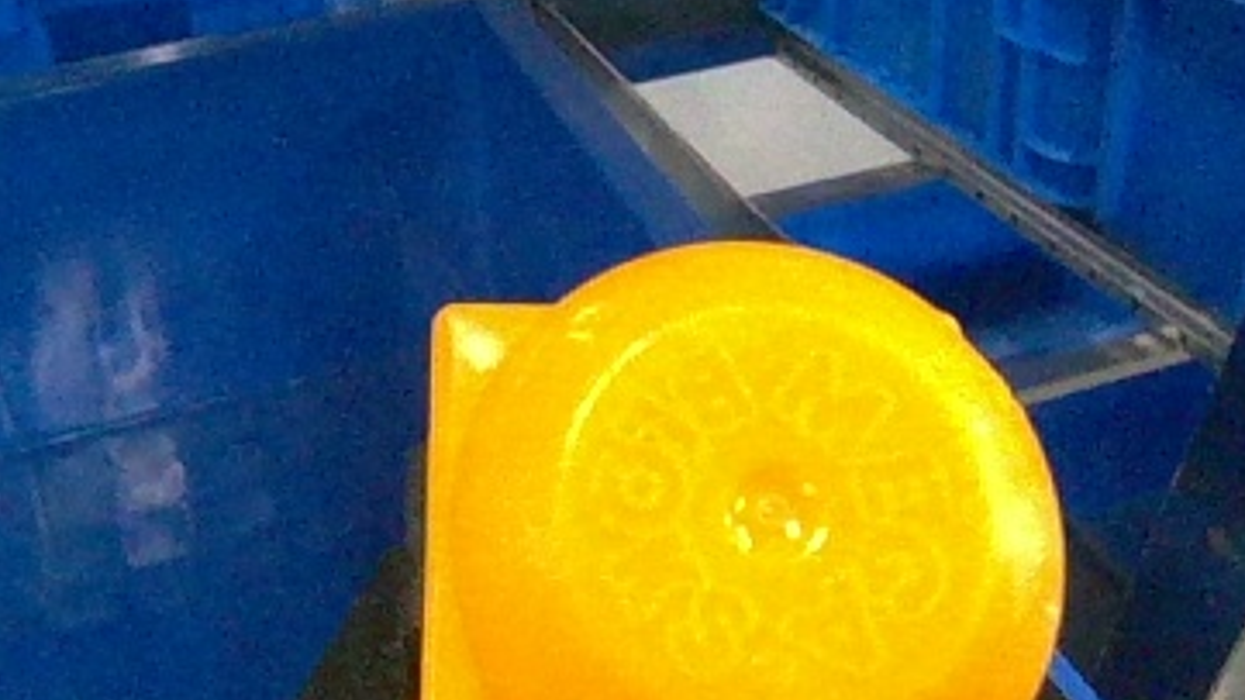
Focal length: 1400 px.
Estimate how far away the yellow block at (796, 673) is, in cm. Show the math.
Real size ≈ 2.9 cm
Endpoints: (425, 661), (1039, 682)
Size in the image = sqrt((1039 - 425)^2 + (682 - 661)^2) = 614 px
Depth = focal length * real size / size in the image = 1400 * 2.9 / 614 = 6.6 cm
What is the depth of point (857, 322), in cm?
6.9
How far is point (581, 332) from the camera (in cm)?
7.1
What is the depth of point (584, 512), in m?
0.066
